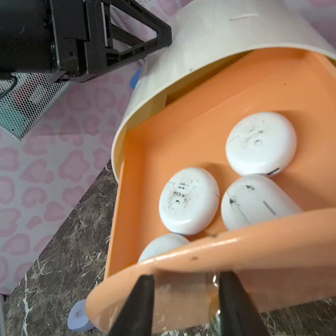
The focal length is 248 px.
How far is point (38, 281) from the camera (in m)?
0.586
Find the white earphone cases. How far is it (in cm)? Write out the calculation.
Position in the image: (260, 144)
Opposite edges: (226, 142), (296, 144)
Apparent size = √((296 - 226)² + (144 - 142)²) = 70 px
True size ≈ 4.5 cm
Depth = focal length · true size / apparent size = 248 · 4.5 / 70 = 15.9 cm
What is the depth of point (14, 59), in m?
0.180
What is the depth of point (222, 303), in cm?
8.1
